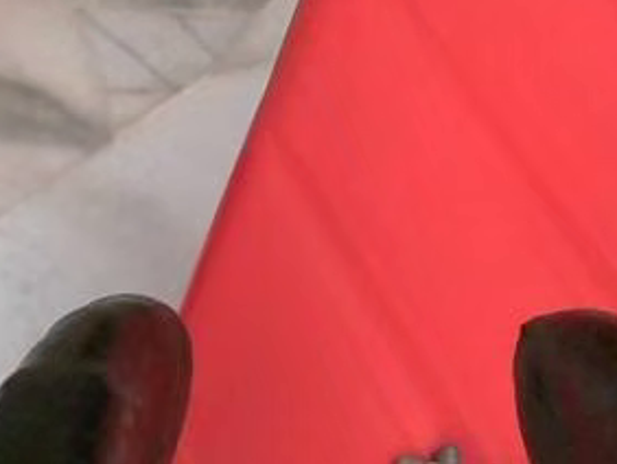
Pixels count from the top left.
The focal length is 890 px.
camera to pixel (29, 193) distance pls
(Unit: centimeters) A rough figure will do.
It's roughly 75 cm from the lens.

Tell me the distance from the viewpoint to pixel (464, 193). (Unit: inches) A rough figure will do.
Somewhere near 8 in.

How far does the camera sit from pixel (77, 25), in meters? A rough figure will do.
0.83 m or so.

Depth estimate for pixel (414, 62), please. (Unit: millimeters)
Approximately 228 mm.

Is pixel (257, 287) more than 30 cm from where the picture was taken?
No

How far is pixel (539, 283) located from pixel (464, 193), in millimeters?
Around 28 mm, point to point.

